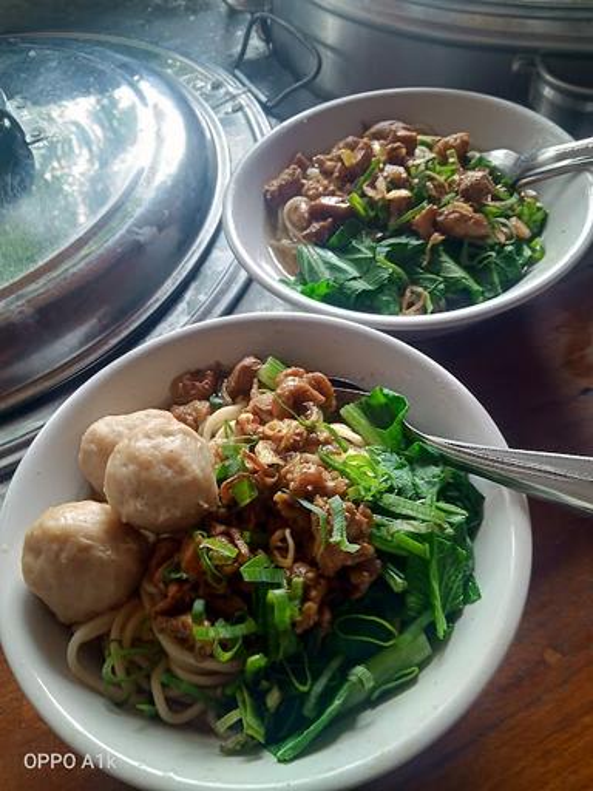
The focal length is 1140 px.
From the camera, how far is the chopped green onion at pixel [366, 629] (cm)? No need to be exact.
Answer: 38
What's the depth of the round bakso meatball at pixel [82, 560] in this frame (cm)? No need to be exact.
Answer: 37
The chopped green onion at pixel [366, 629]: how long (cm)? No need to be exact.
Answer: 2
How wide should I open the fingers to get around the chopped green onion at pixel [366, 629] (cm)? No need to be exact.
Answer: 1
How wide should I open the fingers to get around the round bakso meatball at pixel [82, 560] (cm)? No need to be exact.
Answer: 4
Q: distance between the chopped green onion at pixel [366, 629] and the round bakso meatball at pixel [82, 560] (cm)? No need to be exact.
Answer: 10
